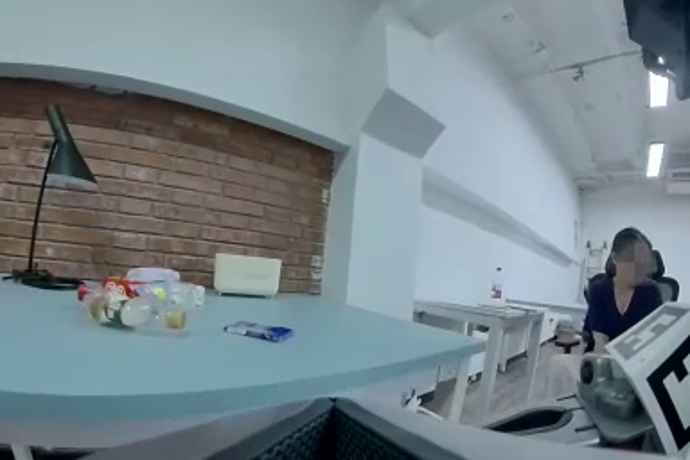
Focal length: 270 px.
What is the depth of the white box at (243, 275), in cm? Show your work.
Real size ≈ 19.7 cm
Endpoints: (215, 273), (279, 278)
Size in the image = √((279 − 215)² + (278 − 273)²) = 64 px
Distance = focal length × real size / size in the image = 270 × 19.7 / 64 = 83.1 cm
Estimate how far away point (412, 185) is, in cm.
122.8
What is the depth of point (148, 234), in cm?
81.6
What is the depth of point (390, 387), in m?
0.377
